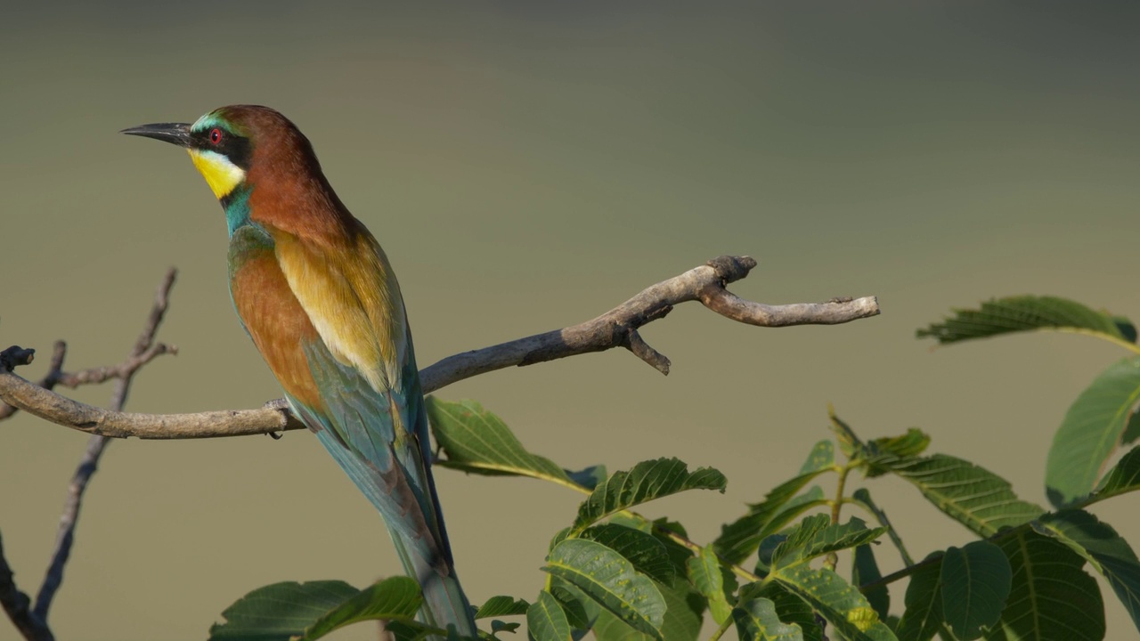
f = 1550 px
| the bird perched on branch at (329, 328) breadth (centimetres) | 6.3 |
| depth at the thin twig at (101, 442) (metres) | 0.566 |
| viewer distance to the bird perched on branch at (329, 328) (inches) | 26.1 |
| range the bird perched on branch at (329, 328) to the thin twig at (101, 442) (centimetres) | 12.5 |
